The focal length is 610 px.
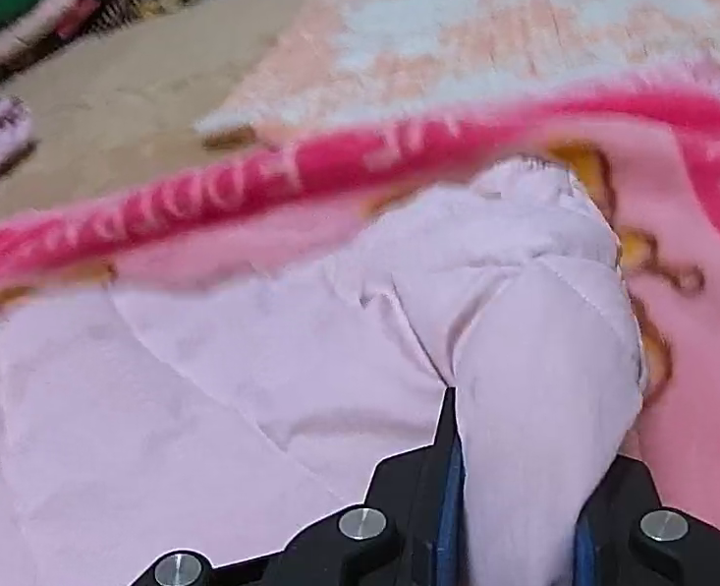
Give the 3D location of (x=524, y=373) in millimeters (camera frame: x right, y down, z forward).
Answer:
(27, 13, 96)

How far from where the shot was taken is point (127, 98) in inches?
36.20

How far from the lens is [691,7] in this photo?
56.9 centimetres

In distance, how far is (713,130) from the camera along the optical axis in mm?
350

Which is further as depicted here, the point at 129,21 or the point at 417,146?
the point at 129,21

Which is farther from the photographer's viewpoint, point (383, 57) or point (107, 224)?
point (383, 57)

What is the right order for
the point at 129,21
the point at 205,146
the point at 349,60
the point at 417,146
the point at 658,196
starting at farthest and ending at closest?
the point at 129,21
the point at 349,60
the point at 205,146
the point at 417,146
the point at 658,196

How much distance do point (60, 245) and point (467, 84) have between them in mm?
412

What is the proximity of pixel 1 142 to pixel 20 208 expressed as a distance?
0.228 m

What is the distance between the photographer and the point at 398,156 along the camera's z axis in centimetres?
41.8

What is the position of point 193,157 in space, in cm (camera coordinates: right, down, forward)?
(-18.7, -14.2, 63.4)

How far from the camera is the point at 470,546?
0.084 meters

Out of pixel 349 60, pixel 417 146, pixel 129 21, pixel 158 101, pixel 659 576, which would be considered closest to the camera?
pixel 659 576

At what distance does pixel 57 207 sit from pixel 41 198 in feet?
0.237

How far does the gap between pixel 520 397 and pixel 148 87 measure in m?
0.978

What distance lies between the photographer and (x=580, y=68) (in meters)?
0.510

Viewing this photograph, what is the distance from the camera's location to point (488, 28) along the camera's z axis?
660 mm

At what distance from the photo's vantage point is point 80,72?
123.8 centimetres

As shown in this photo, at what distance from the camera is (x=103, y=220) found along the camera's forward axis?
49.3cm

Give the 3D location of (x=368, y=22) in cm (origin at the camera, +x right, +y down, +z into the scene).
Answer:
(-0.2, -38.8, 81.4)

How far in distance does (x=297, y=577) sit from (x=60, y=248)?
0.514 metres

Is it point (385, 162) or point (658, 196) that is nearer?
point (658, 196)

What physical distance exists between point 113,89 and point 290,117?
0.584 m
